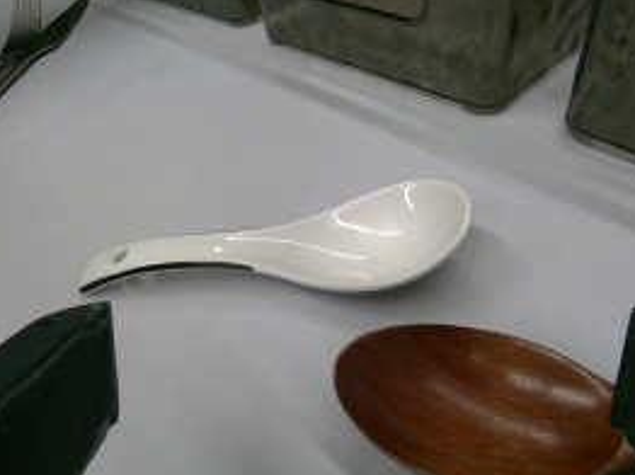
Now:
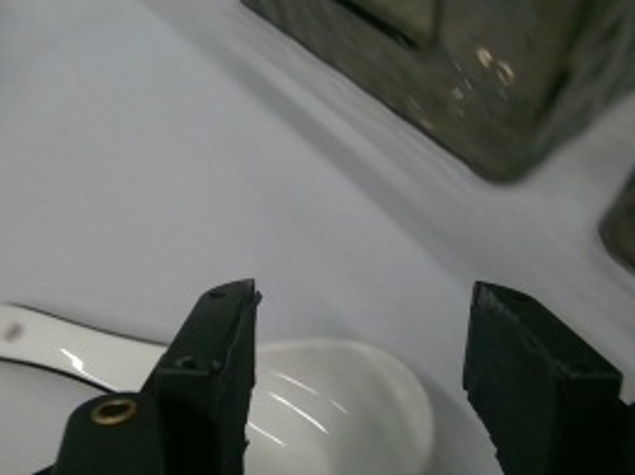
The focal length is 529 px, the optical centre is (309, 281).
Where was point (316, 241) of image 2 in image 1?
[355, 163]
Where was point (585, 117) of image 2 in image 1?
[542, 64]
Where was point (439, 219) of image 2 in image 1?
[446, 138]
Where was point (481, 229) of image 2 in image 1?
[479, 140]
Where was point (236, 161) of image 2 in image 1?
[284, 128]
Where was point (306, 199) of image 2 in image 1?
[343, 141]
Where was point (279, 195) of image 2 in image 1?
[322, 141]
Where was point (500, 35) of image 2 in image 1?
out of view
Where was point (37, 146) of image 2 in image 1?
[124, 140]
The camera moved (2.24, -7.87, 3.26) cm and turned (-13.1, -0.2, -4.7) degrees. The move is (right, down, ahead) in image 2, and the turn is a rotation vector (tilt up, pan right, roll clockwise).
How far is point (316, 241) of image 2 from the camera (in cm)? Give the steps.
Match in image 1: (355, 163)
Lens distortion: small
Without the rotation = (355, 163) rotated by (13.1, 0.2, 4.7) degrees = (376, 32)
Shift in y = 32 − 241 = -209 px
Pixels from centre = 32 − 281 = -249 px
Depth = (focal length × move down − pixels from centre × move ahead) / shift = (529 × (-7.87) − (-249) × 3.26) / (-209) = (-4163.23 − (-811.74)) / (-209) = -3351.49 / (-209) = 16.0 cm
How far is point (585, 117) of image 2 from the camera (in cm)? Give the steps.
Match in image 1: (542, 64)
Lens distortion: small
Without the rotation = (542, 64) rotated by (13.1, 0.2, 4.7) degrees = (599, -71)
Shift in y = -71 − 117 = -188 px
Pixels from centre = -71 − 281 = -352 px
Depth = (focal length × move down − pixels from centre × move ahead) / shift = (529 × (-7.87) − (-352) × 3.26) / (-188) = (-4163.23 − (-1147.52)) / (-188) = -3015.71 / (-188) = 16.0 cm
